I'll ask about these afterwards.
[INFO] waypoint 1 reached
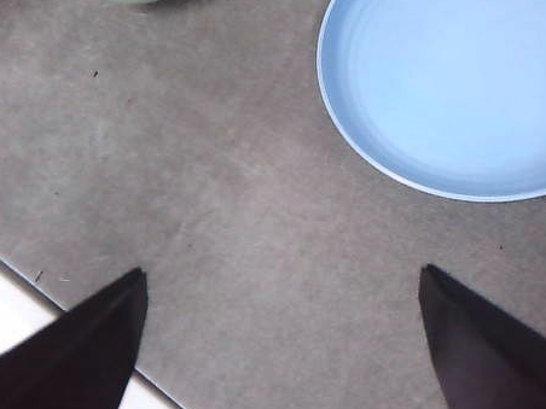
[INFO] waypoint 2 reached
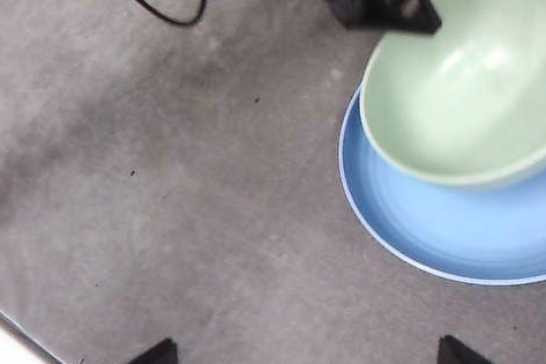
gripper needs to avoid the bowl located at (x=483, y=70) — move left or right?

Left.

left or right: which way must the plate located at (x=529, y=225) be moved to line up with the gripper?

Left.

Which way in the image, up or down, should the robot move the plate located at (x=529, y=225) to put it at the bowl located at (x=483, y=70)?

Up.

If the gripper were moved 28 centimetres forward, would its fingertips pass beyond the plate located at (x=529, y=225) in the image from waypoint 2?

Yes.

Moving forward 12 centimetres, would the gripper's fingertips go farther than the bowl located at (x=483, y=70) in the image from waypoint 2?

No.

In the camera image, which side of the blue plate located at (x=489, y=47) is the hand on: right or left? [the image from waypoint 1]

Left.

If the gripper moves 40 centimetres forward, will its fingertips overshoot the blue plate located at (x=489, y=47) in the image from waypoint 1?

Yes.

